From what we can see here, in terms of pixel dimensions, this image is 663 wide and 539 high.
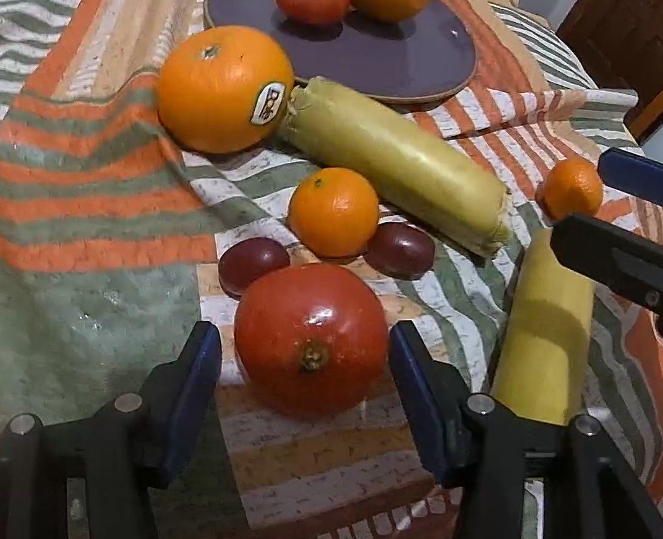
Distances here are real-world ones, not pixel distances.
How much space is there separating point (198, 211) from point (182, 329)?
0.166ft

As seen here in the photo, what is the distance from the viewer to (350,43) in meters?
0.224

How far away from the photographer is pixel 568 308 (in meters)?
0.128

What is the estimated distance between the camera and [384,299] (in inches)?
5.40

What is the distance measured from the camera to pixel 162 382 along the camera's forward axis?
8.3 centimetres

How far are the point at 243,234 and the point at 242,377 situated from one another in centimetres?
5.6

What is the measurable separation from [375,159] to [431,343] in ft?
0.253

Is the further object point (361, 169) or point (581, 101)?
point (581, 101)

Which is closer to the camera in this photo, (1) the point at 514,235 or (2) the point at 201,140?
(2) the point at 201,140

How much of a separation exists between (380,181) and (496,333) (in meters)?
0.080

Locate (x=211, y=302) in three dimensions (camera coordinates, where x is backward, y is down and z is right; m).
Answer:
(-0.133, 0.013, -0.043)

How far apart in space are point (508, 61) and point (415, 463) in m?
0.303

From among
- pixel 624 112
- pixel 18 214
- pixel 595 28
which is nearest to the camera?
pixel 18 214

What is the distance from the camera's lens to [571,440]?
0.064 metres

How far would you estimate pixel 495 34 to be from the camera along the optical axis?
0.280 meters

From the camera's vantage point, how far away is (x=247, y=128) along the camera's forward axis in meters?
0.146

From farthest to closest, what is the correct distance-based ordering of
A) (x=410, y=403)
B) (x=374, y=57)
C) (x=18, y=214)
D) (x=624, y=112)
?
1. (x=624, y=112)
2. (x=374, y=57)
3. (x=18, y=214)
4. (x=410, y=403)

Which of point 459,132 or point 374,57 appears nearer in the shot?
point 459,132

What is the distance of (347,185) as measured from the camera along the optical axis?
136 millimetres

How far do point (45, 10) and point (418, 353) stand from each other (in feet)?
1.081

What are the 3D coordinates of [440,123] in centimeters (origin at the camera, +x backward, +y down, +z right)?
(-19.7, -8.1, 6.2)

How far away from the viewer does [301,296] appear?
0.338ft

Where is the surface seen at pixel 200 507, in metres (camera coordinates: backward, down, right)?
(-0.094, 0.074, -0.038)
